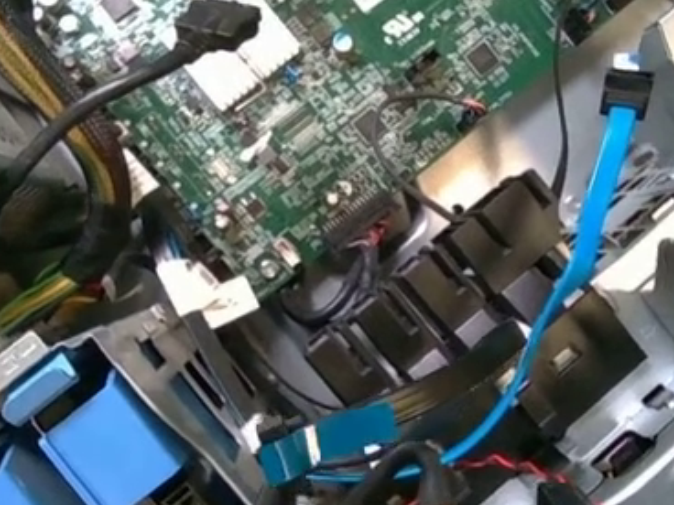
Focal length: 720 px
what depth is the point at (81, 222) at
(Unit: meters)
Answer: Approximately 0.300 meters
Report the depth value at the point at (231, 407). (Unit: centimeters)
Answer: Approximately 24.0 centimeters
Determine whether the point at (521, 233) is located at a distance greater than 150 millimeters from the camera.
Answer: Yes
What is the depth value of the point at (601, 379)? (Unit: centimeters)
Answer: Approximately 23.7 centimeters
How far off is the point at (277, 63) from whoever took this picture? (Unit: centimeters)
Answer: Approximately 30.2 centimeters
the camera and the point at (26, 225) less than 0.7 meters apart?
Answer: Yes
